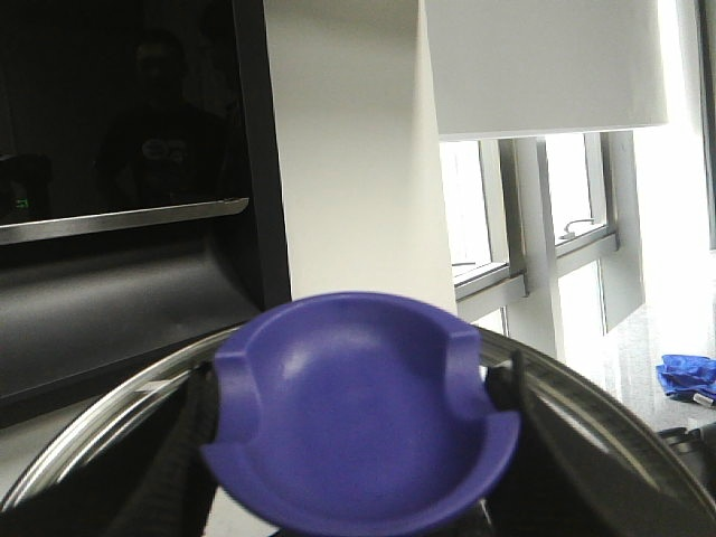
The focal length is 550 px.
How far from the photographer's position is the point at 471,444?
0.090 meters

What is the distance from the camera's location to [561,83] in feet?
4.484

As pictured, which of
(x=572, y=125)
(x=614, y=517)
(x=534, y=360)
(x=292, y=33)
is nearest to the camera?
(x=614, y=517)

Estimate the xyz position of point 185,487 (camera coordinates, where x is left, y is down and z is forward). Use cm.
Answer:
(2.5, 3.5, 7.9)

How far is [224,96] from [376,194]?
274mm

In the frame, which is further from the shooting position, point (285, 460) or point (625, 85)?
point (625, 85)

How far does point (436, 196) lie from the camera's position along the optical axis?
2.603 ft

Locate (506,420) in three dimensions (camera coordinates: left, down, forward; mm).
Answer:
(-23, 27, 85)

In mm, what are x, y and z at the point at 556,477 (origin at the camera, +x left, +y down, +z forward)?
(-26, 31, 73)

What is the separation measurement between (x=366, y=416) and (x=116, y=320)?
373 millimetres

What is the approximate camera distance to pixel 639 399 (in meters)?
0.952

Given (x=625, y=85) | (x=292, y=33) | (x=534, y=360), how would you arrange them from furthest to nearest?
1. (x=625, y=85)
2. (x=292, y=33)
3. (x=534, y=360)

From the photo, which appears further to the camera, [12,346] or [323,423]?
[12,346]

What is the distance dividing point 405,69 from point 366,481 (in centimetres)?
70.4

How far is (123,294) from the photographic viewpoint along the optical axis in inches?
17.15

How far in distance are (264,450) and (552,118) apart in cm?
137.3

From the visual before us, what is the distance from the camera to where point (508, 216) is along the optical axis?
5.425 feet

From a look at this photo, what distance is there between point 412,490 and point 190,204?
39.2 cm

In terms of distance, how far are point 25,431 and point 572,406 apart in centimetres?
41.6

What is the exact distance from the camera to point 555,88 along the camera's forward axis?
52.77 inches

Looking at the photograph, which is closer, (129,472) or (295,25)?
(129,472)

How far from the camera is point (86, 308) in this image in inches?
16.25

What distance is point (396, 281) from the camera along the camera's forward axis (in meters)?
0.734
